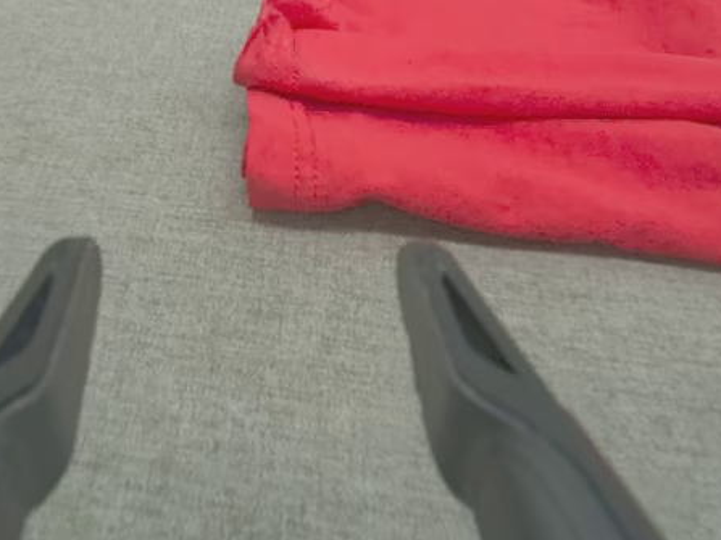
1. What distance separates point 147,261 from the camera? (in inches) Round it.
7
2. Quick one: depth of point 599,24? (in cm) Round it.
29
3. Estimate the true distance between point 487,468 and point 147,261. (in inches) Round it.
5
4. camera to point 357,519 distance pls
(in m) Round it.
0.15
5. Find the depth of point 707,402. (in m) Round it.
0.18
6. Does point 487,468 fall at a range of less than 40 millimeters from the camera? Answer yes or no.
No
